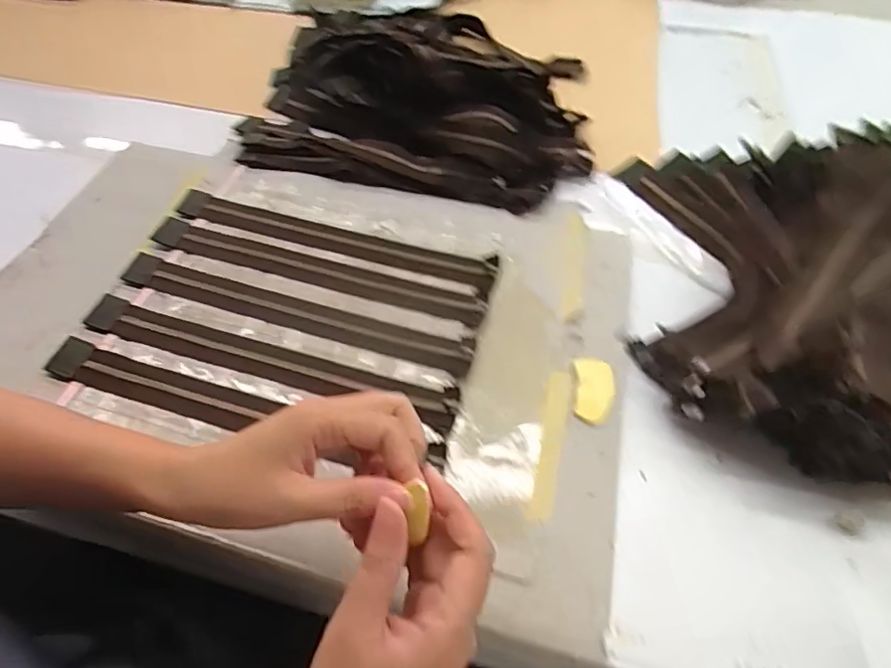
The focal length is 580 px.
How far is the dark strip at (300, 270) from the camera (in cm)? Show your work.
Edges: (157, 230), (482, 314)
Physical size ≈ 30.7 cm
Size in the image = √((482 - 157)² + (314 - 230)²) = 336 px
Distance from the camera = focal length × physical size / size in the image = 580 × 30.7 / 336 = 53.0 cm
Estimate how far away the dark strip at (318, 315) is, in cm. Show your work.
Edges: (131, 264), (470, 364)
Physical size ≈ 30.4 cm
Size in the image = √((470 - 131)² + (364 - 264)²) = 353 px
Distance from the camera = focal length × physical size / size in the image = 580 × 30.4 / 353 = 49.9 cm
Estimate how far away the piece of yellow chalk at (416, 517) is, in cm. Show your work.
Edges: (416, 478), (420, 545)
Physical size ≈ 3.2 cm
Size in the image = √((420 - 416)² + (545 - 478)²) = 67 px
Distance from the camera = focal length × physical size / size in the image = 580 × 3.2 / 67 = 27.7 cm
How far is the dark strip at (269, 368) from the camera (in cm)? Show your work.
Edges: (93, 309), (455, 415)
Physical size ≈ 30.4 cm
Size in the image = √((455 - 93)² + (415 - 309)²) = 377 px
Distance from the camera = focal length × physical size / size in the image = 580 × 30.4 / 377 = 46.8 cm
